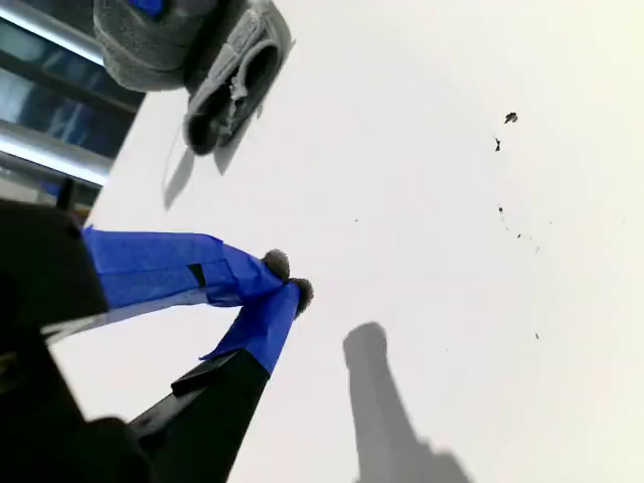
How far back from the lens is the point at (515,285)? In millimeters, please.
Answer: 119 mm.
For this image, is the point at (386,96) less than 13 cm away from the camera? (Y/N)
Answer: N
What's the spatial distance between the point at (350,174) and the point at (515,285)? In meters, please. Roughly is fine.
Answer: I get 0.09 m.
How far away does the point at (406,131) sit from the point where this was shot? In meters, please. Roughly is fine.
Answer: 0.17 m from the camera.
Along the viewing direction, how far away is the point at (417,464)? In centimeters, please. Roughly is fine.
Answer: I'd say 13 cm.
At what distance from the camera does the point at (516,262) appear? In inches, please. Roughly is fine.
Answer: 5 in, roughly.
